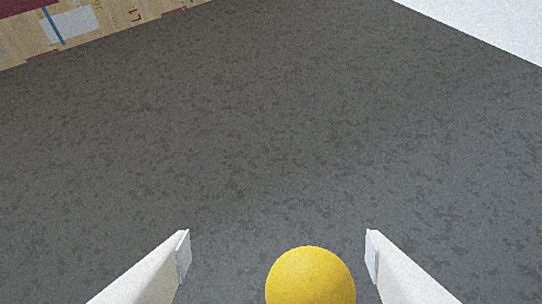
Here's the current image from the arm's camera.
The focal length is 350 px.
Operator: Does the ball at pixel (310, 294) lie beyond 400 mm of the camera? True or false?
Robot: false
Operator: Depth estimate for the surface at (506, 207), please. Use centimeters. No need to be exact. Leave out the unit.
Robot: 33
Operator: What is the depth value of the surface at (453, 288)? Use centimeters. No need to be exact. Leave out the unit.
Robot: 29
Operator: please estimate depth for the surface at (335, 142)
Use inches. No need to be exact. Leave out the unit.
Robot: 16
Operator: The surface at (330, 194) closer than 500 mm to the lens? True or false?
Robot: true
